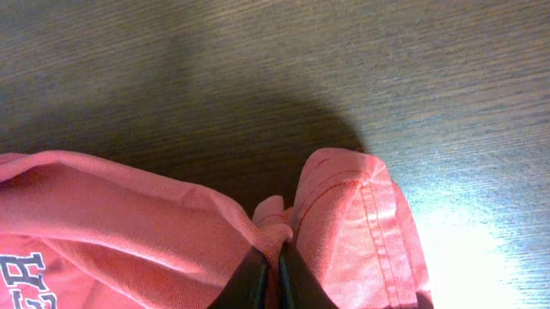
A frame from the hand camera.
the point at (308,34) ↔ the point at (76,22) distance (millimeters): 159
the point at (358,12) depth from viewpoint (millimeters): 163
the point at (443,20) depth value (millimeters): 158
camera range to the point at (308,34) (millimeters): 170
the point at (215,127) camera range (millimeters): 194
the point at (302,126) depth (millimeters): 185
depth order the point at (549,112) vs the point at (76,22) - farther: point at (76,22)
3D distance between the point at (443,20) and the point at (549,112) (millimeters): 83
